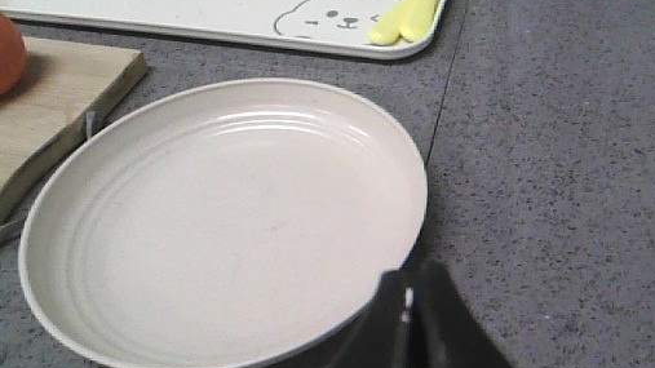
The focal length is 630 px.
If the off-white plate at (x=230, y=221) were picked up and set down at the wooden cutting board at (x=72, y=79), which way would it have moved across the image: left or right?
left
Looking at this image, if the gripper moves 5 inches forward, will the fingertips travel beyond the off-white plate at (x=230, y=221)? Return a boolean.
False
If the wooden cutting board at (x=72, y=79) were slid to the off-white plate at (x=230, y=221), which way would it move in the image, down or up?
down
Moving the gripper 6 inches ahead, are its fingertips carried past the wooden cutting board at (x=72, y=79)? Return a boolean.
False
